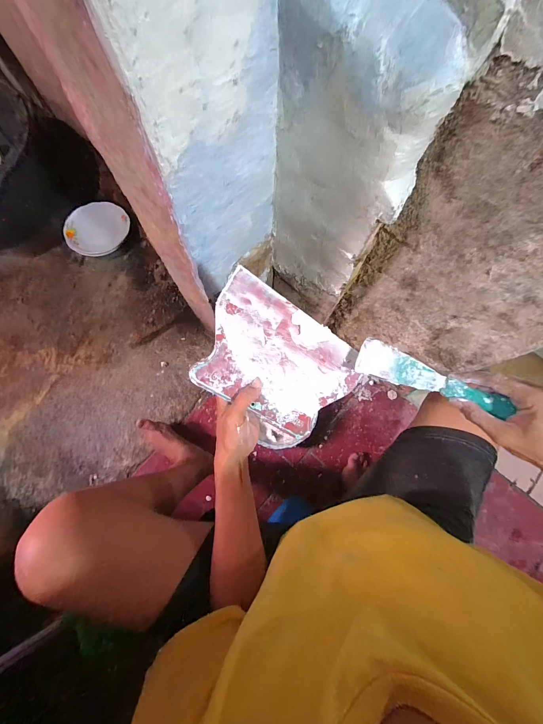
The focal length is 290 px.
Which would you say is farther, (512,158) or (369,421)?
(369,421)

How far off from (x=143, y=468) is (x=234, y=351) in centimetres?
54.9

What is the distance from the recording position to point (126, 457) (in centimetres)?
72.5

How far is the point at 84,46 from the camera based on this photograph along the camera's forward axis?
0.214m

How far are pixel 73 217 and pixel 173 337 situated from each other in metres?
0.531

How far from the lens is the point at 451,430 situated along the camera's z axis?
0.513m

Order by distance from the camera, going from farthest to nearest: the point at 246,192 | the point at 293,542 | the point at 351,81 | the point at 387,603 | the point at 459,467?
the point at 459,467, the point at 246,192, the point at 293,542, the point at 351,81, the point at 387,603

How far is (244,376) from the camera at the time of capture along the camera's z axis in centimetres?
35.2

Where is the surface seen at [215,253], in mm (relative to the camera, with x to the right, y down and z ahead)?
(-89, -172, 453)

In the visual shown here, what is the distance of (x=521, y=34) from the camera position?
217 millimetres

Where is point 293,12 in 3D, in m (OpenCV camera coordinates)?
(0.020, -0.314, 0.258)

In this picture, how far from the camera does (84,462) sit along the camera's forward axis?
0.720 metres

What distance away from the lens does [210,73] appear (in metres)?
0.249

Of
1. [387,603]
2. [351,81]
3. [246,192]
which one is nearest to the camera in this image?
[387,603]

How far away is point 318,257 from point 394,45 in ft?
0.942

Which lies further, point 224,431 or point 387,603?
point 224,431

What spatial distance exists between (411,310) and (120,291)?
33.46 inches

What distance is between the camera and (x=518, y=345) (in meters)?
0.427

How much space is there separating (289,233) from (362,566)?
19.61 inches

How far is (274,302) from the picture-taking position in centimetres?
34.5

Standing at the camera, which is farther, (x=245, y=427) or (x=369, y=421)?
(x=369, y=421)

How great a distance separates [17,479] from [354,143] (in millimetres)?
973

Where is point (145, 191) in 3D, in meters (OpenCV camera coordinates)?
(-0.154, -0.208, 0.350)
